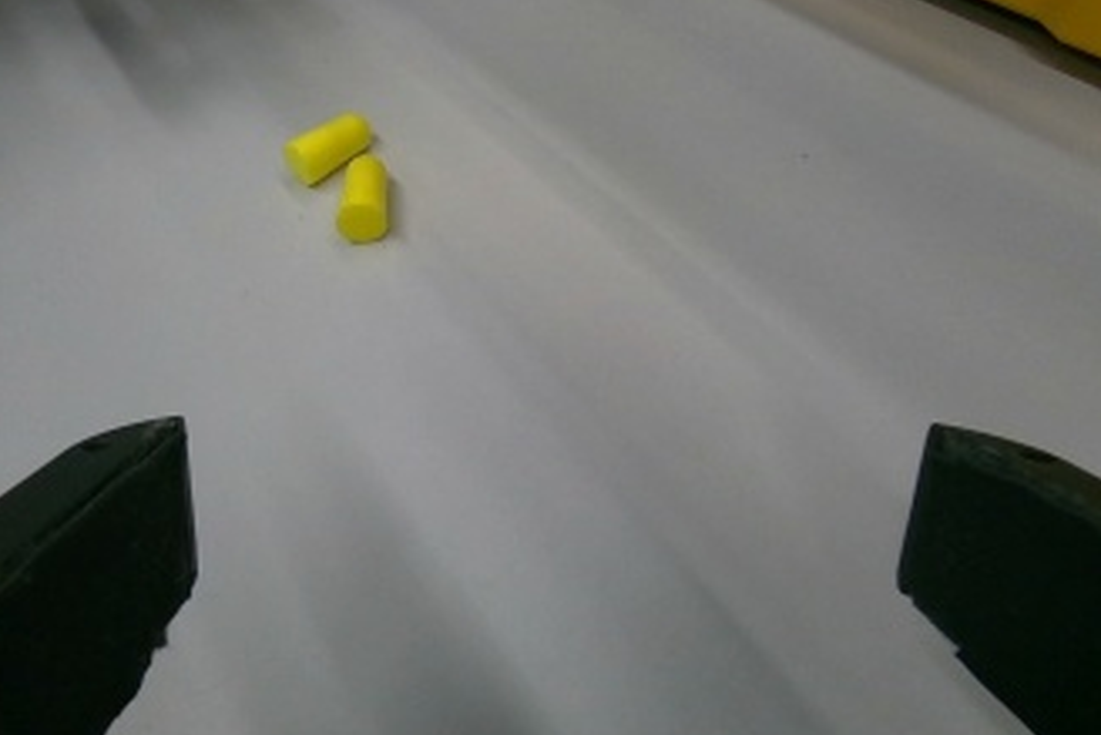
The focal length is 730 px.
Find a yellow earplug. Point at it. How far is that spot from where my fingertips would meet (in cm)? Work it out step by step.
Where the fingertips would meet: at (530, 428), depth ≈ 11.2 cm
Yellow earplug: at (327, 145), depth ≈ 19.7 cm
Ahead = object depth − fingertip depth = 19.7 − 11.2 = 8.5 cm
Right of the fingertips ≈ -4.8 cm
Down from the fingertips ≈ -7.1 cm
Total distance = √(ahead² + right² + down²) = √(8.5² + (-4.8)² + (-7.1)²) = 12.1 cm
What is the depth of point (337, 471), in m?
0.149
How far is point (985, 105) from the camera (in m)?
0.189
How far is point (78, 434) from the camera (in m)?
0.162
